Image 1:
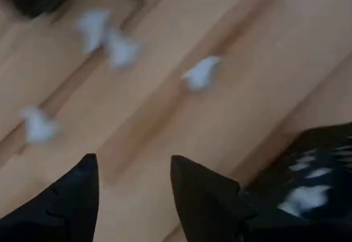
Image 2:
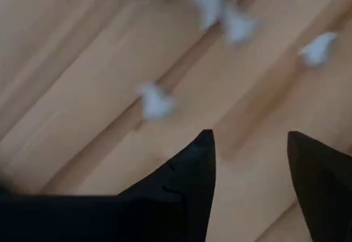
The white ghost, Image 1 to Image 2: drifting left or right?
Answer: right
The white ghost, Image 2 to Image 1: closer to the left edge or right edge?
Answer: left edge
